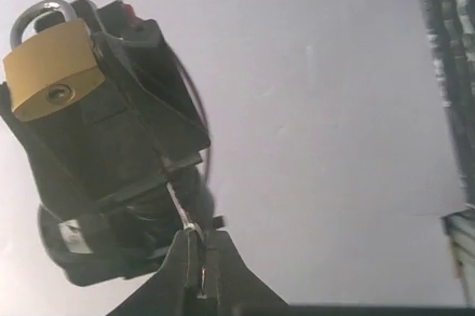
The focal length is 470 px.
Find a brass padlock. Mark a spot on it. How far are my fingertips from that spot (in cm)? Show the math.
Where the fingertips would meet: pixel (187, 236), depth ≈ 14.9 cm
Brass padlock: pixel (54, 73), depth ≈ 17.0 cm
Ahead = object depth − fingertip depth = 17.0 − 14.9 = 2.1 cm
Right of the fingertips ≈ -5.0 cm
Down from the fingertips ≈ -5.7 cm
Total distance = √(ahead² + right² + down²) = √(2.1² + (-5.0)² + (-5.7)²) = 7.9 cm
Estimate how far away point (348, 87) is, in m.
0.654
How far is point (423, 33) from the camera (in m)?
0.624
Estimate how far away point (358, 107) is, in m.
0.657
